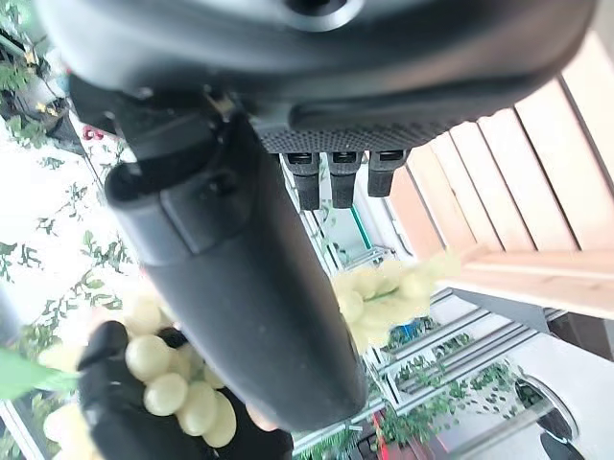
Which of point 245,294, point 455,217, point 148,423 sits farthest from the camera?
point 455,217

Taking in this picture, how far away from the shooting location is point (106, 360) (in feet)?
0.520

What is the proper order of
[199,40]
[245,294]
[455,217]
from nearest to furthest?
[199,40]
[245,294]
[455,217]

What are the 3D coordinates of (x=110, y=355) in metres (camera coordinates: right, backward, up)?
(-0.109, -0.161, -0.063)

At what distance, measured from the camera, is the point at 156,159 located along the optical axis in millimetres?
52

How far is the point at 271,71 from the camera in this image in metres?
0.046

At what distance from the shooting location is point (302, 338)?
7.3 centimetres

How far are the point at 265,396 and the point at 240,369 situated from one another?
0.52 inches

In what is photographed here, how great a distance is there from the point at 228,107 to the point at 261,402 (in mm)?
75

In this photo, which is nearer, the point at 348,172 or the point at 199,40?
the point at 199,40

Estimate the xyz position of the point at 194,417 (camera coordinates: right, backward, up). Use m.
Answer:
(-0.065, -0.170, -0.103)

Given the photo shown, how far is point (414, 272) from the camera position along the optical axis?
0.653 ft

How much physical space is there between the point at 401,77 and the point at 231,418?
8.44 inches

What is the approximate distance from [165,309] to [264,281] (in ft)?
0.564

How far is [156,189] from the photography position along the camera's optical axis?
0.050 m

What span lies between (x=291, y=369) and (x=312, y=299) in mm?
20

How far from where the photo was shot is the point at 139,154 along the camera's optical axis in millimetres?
51

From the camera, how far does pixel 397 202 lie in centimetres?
55.0

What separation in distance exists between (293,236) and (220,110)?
30mm

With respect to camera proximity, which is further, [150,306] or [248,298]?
[150,306]

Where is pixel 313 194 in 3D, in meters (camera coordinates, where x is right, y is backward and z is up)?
(0.005, -0.162, 0.027)

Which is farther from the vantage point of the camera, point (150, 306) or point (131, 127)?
point (150, 306)

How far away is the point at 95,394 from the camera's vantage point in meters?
0.145
